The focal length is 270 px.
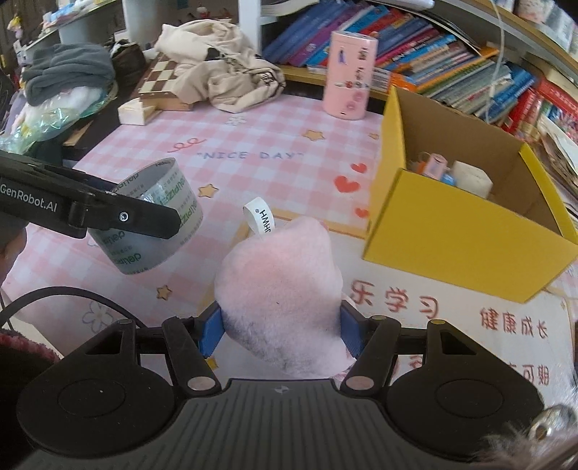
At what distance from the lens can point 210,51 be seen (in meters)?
0.41

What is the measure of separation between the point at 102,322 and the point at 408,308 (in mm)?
305

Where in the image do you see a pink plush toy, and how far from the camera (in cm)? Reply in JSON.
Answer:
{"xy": [281, 289], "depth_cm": 12.5}

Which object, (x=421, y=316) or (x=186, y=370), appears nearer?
(x=186, y=370)

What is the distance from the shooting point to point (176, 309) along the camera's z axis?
23.6cm

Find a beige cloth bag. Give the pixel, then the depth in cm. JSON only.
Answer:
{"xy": [220, 60], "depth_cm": 43.0}

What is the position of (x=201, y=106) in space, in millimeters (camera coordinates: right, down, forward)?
(-159, -278, 493)

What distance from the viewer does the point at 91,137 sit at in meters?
0.42

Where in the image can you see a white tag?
(261, 218)

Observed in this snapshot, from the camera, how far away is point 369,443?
0.123ft

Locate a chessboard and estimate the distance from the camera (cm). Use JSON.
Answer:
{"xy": [163, 77], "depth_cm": 45.4}

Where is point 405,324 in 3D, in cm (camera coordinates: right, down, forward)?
(12.0, 8.0, 23.0)

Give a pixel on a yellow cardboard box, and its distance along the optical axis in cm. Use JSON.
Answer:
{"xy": [466, 231], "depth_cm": 19.5}

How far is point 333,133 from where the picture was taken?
1.408 ft

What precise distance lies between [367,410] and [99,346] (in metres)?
0.08

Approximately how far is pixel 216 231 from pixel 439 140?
1.119 feet

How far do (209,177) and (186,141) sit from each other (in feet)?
0.38

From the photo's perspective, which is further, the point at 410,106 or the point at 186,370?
the point at 410,106

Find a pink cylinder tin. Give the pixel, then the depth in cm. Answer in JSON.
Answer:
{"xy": [349, 72], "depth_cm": 38.9}

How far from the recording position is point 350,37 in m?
0.34

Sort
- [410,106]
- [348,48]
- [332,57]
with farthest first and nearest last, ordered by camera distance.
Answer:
[332,57] > [348,48] > [410,106]

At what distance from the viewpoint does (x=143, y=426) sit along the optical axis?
3.9 cm

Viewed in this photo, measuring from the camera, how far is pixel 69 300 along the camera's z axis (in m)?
0.23
